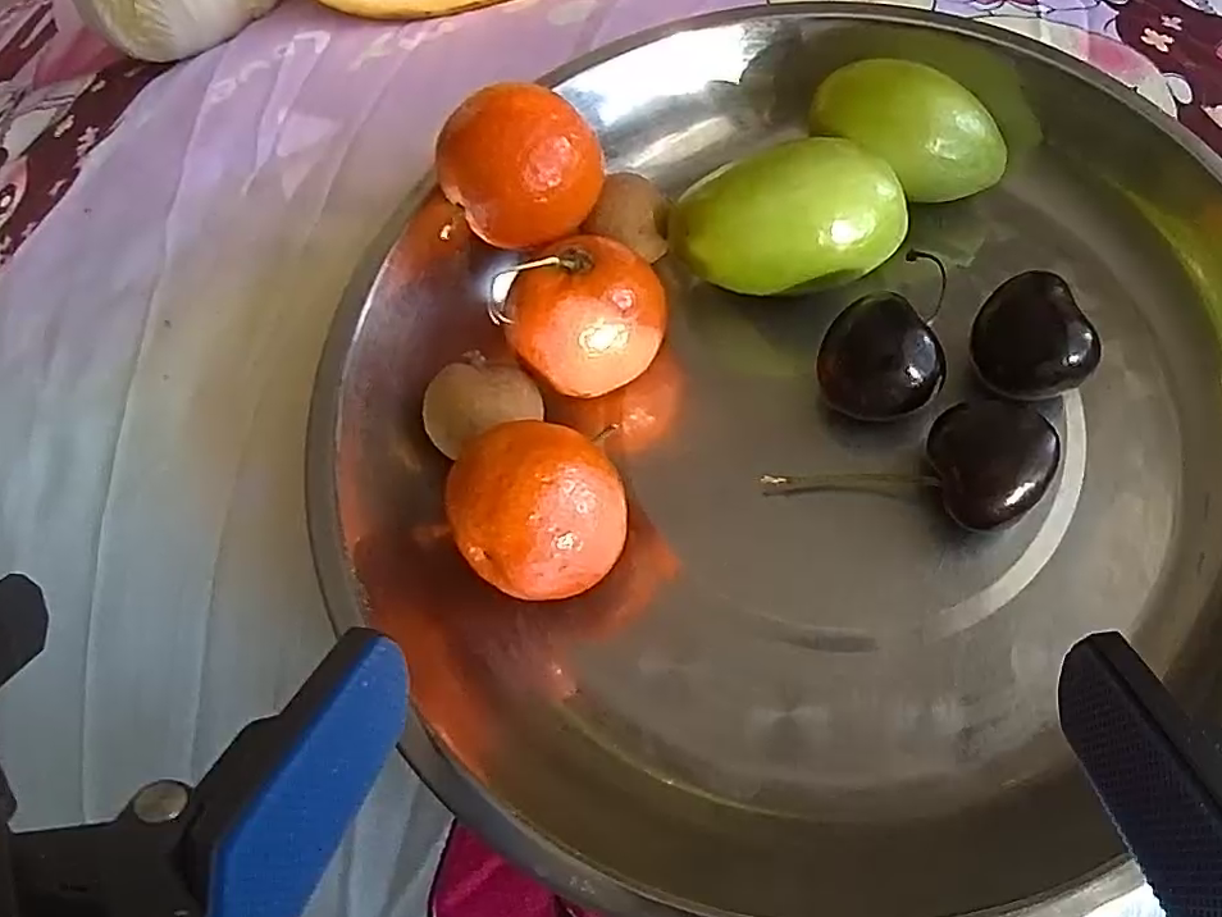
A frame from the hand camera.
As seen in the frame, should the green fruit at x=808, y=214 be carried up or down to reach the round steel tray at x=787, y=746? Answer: down
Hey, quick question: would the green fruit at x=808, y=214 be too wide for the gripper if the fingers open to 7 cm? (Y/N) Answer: N
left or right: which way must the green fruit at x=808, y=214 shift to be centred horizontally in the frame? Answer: left
